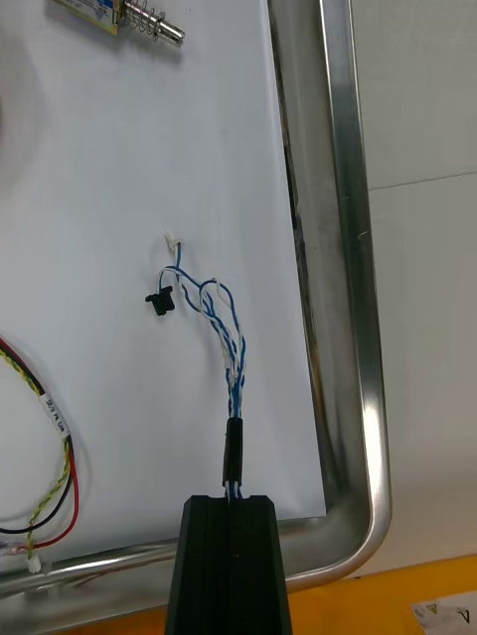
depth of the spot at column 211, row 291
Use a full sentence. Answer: The distance from the camera to the spot at column 211, row 291 is 0.179 metres.
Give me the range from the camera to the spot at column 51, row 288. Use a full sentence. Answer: The distance from the camera to the spot at column 51, row 288 is 0.171 metres.
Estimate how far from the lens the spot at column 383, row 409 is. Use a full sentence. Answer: Looking through the camera, the spot at column 383, row 409 is about 0.170 metres away.
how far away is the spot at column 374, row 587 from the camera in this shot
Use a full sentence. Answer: The spot at column 374, row 587 appears at a camera distance of 0.233 metres.
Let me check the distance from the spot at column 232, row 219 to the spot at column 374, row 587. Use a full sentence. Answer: distance from the spot at column 232, row 219 to the spot at column 374, row 587 is roughly 0.231 metres
